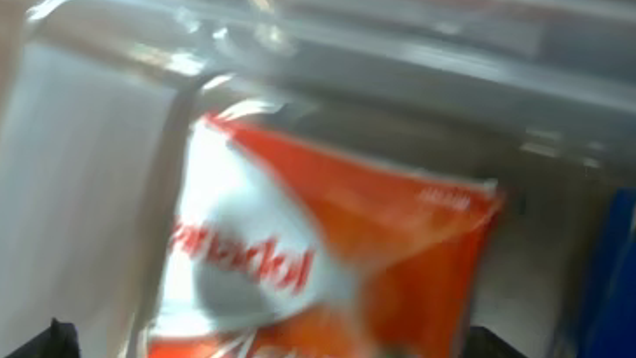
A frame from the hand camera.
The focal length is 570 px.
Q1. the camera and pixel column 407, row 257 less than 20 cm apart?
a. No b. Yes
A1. b.

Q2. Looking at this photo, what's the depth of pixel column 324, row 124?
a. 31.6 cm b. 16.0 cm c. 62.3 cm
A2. b.

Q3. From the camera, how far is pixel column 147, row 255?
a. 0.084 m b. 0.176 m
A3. b.

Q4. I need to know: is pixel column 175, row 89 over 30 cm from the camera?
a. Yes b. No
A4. b.

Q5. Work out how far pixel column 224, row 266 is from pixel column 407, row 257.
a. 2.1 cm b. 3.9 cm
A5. b.

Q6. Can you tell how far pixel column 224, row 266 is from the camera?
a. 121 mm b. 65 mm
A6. a.

